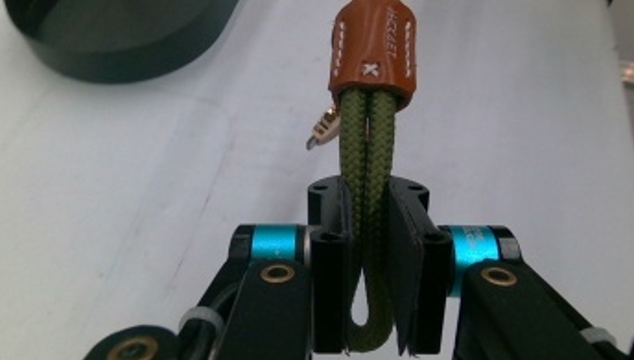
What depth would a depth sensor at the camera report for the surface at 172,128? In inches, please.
10.3

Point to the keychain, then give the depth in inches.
369,144, 3.7 inches

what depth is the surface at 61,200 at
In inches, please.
9.3

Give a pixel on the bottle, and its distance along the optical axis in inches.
no bottle visible

